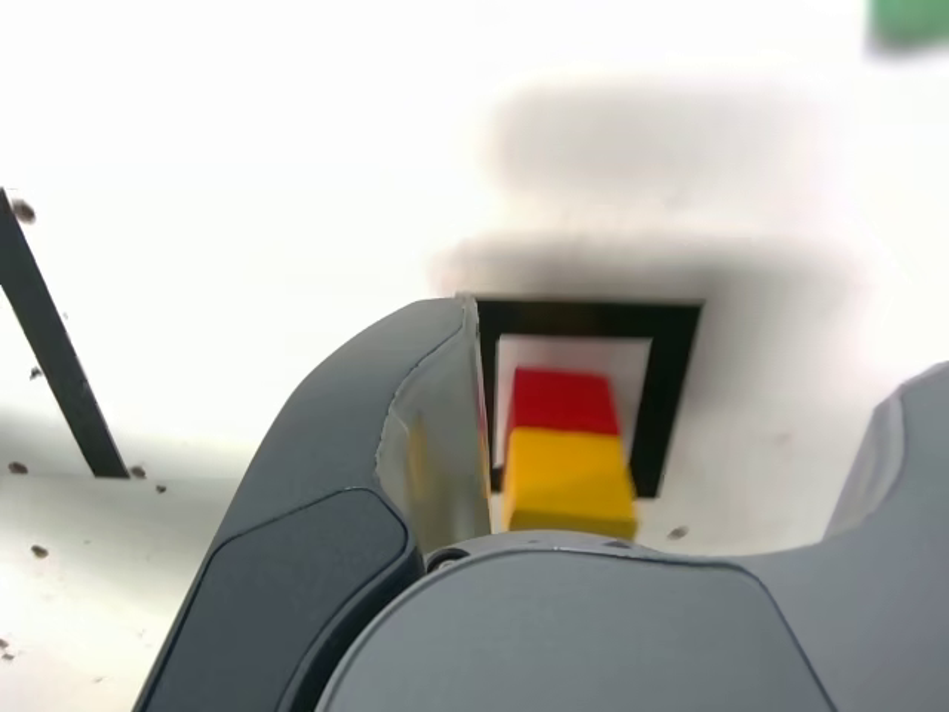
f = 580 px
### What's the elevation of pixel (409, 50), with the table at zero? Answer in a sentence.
It's 0.0 centimetres up.

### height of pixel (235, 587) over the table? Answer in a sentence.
Its height is 16.7 centimetres.

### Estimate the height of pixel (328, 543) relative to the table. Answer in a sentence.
Its height is 16.1 centimetres.

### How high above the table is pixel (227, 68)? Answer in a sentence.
It's 0.0 centimetres up.

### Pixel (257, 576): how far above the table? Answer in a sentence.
It's 16.5 centimetres up.

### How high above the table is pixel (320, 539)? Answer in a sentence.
It's 16.0 centimetres up.

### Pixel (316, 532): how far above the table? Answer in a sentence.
Its height is 15.9 centimetres.

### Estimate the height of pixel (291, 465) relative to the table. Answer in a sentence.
Its height is 14.8 centimetres.

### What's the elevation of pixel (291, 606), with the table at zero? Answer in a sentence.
It's 16.9 centimetres up.

